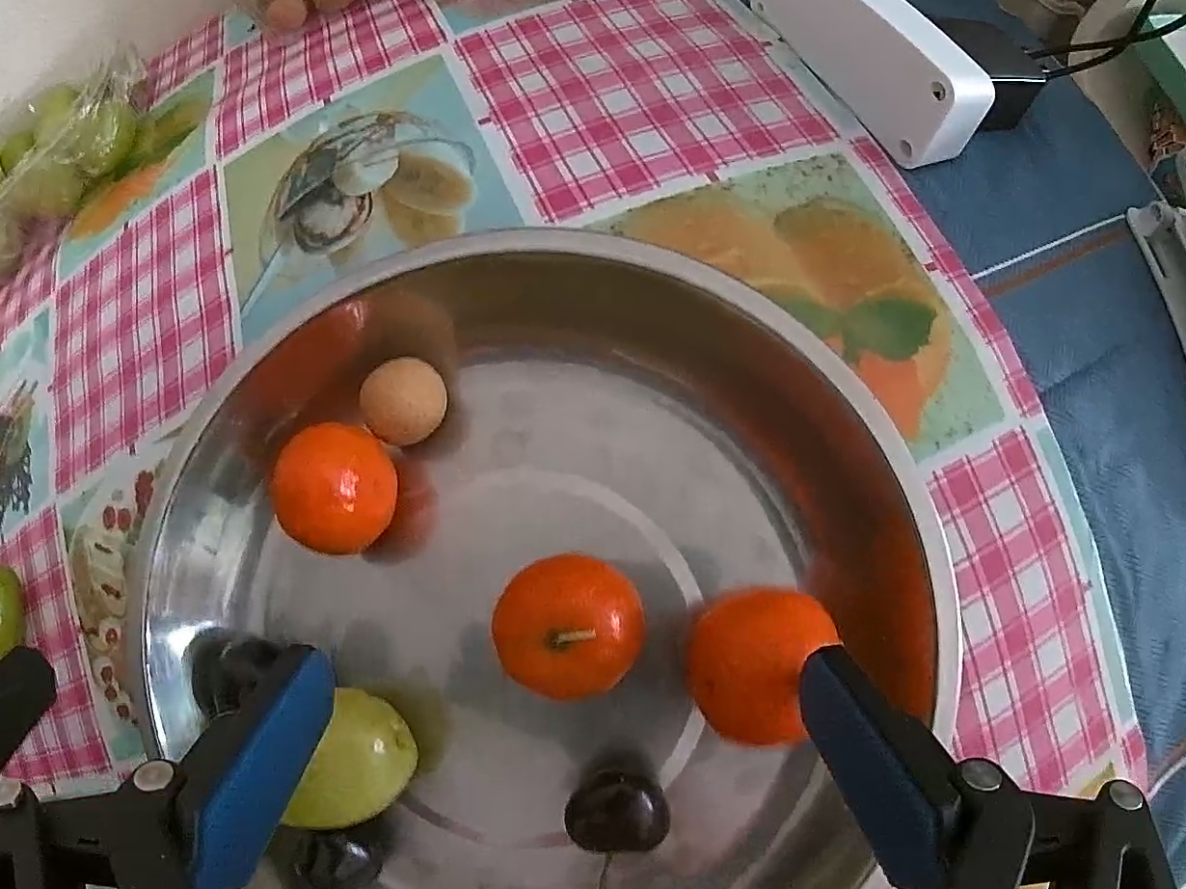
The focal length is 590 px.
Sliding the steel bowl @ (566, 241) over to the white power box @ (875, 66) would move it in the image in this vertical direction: up.
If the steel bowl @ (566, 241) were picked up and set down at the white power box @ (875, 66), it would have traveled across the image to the right.
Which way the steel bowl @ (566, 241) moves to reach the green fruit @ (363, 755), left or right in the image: left.
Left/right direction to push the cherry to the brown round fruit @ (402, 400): left.
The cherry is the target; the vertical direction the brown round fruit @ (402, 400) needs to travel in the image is down.
